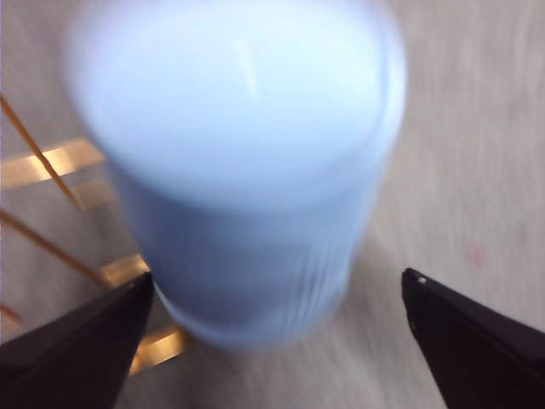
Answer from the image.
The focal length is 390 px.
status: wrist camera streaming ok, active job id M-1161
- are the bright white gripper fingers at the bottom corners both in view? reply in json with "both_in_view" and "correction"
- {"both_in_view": true, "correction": "the fingers are dark, almost black, not bright white"}
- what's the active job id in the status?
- M-1161
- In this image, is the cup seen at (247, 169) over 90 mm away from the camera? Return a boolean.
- true
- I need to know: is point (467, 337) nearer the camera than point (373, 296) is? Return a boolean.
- true
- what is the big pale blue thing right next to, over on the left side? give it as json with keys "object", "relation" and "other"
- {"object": "pale blue cup-like thing", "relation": "next to", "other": "gold wire bars"}
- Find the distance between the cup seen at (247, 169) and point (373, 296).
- 100 mm
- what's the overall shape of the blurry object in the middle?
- rounded, narrower toward the bottom
